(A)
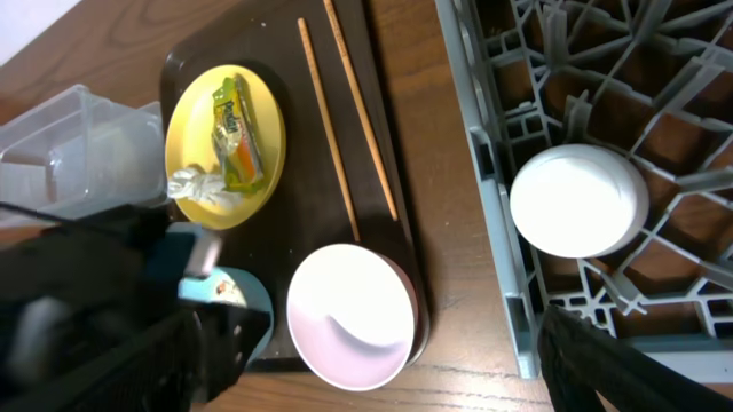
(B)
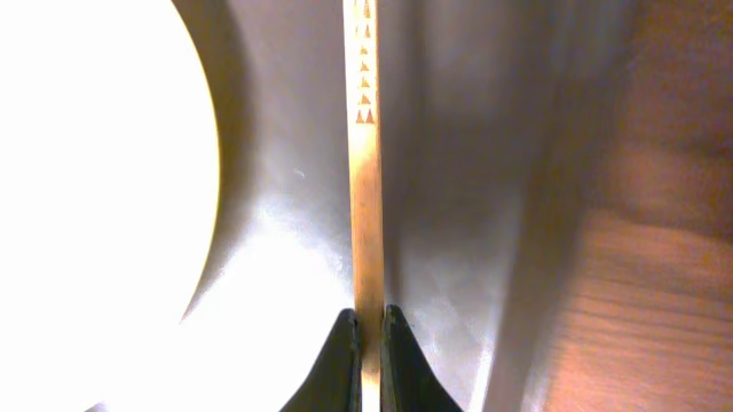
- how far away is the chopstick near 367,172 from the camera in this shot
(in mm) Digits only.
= 94
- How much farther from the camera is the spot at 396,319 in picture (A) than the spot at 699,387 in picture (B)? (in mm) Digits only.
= 190
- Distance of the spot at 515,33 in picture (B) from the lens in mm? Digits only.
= 119
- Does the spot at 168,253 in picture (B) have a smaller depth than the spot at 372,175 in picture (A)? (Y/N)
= Y
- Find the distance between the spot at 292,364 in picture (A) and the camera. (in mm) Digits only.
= 384
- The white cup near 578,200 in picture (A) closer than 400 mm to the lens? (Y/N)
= Y
